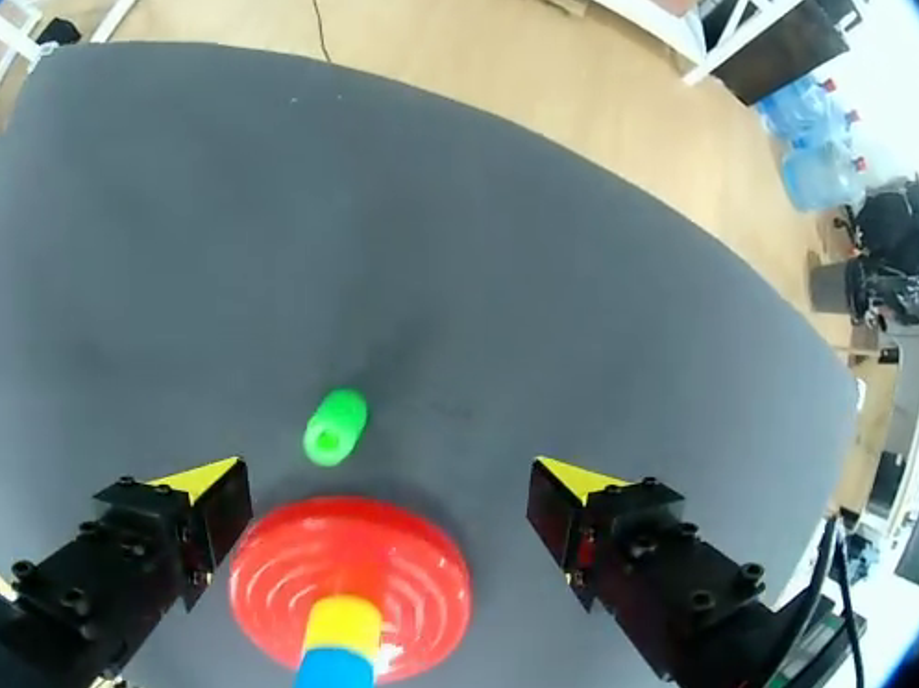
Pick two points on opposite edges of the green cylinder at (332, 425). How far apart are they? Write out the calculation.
Real span ≈ 2.6 cm
Opposite edges: (313, 412), (358, 442)
Span in pixels = √((358 − 313)² + (442 − 412)²) = 54 px
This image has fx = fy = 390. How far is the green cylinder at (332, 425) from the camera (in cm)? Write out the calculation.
Distance = focal length × real span / span in pixels = 390 × 2.6 / 54 = 18.8 cm
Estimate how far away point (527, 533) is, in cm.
23.3
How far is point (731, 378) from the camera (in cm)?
23.5
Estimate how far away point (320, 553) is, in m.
0.21
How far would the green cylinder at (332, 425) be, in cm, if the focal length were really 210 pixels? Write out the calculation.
Distance = focal length × real span / span in pixels = 210 × 2.6 / 54 = 10.1 cm
